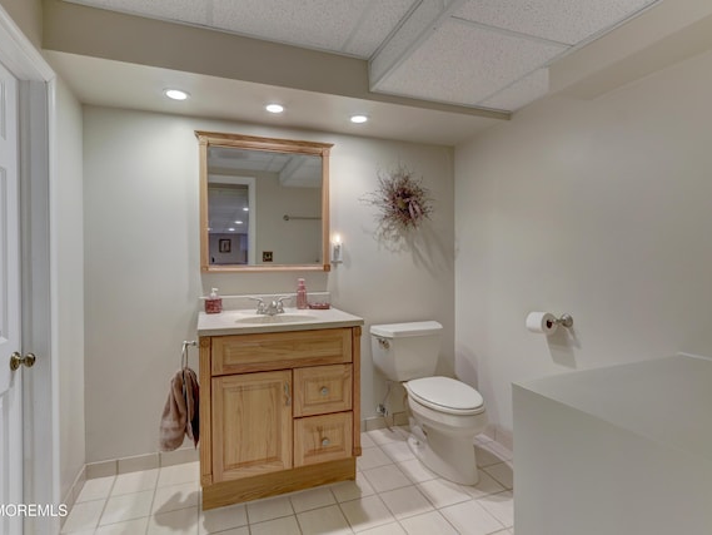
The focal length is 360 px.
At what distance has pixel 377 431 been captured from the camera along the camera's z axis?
253cm

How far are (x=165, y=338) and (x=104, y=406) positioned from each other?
46cm

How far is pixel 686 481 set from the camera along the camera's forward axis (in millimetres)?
673

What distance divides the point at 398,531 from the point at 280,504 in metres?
0.59

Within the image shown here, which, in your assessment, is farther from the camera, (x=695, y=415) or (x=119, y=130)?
(x=119, y=130)

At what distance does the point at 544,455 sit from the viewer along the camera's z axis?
927mm

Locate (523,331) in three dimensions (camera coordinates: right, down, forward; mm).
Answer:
(1006, 384, 2218)

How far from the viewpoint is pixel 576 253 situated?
1907 millimetres

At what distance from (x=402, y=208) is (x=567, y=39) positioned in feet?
4.24

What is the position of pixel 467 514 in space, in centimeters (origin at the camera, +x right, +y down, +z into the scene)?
(53, 118, 175)

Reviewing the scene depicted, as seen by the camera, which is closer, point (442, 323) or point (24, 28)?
point (24, 28)

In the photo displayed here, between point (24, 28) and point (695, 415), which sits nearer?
point (695, 415)

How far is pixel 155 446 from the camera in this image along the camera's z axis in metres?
2.03

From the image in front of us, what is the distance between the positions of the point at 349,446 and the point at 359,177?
1664 mm

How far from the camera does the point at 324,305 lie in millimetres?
2322

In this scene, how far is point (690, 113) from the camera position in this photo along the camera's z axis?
4.76 ft

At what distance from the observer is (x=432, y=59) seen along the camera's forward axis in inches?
64.4

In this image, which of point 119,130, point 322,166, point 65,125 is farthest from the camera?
point 322,166

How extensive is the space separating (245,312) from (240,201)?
68 centimetres

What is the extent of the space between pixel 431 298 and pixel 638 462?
1.96 metres

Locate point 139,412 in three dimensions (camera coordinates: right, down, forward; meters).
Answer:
(-1.23, 0.82, 2.00)

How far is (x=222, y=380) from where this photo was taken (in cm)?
165

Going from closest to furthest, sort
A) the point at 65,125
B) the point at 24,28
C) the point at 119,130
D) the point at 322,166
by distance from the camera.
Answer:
the point at 24,28
the point at 65,125
the point at 119,130
the point at 322,166
